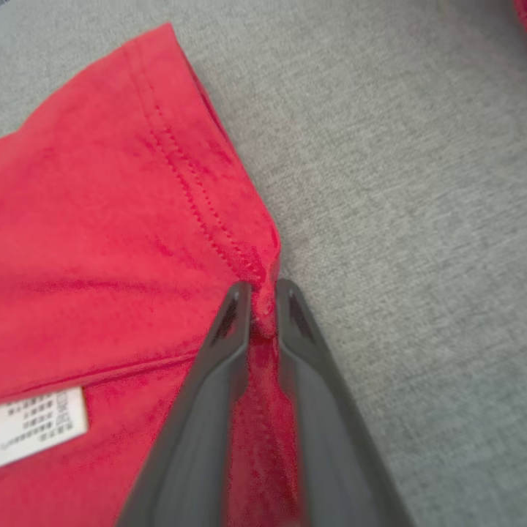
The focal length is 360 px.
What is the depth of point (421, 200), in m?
0.098
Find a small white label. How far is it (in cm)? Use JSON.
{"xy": [36, 421], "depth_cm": 9.8}
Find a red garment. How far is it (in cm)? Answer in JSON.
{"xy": [27, 277], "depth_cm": 11.0}
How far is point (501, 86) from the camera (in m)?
0.103
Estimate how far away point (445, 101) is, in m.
0.106
